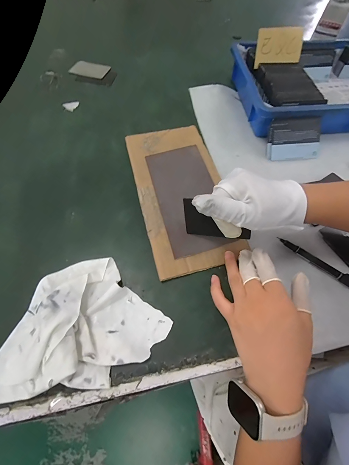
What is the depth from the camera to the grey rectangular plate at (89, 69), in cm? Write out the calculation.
Edge pixels: (71, 66), (107, 73)
Physical size across the line of sight: about 8.5 cm
Apparent size = sqrt((107 - 71)^2 + (73 - 66)^2) = 37 px
Focal length: about 220 px
Distance = focal length * physical size / apparent size = 220 * 8.5 / 37 = 50.5 cm
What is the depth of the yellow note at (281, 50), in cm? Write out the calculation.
Edge pixels: (255, 47), (302, 47)
Physical size across the line of sight: about 9.2 cm
Apparent size = 302 - 255 = 47 px
Distance = focal length * physical size / apparent size = 220 * 9.2 / 47 = 43.1 cm
